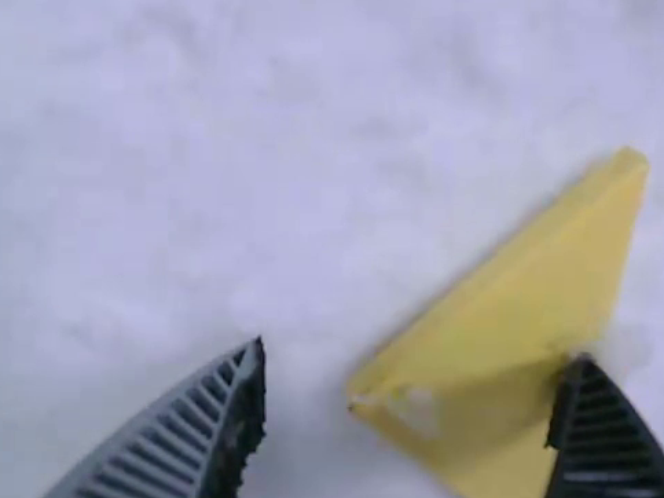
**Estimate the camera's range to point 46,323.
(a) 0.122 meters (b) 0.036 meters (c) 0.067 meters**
(a)

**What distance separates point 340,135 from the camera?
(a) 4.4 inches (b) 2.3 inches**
(a)

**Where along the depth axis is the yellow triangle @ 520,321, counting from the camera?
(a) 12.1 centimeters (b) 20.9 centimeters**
(a)

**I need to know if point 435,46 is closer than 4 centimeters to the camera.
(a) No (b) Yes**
(a)

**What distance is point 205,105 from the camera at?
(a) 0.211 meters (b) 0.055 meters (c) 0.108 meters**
(c)

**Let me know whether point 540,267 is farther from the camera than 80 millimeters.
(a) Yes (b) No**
(a)

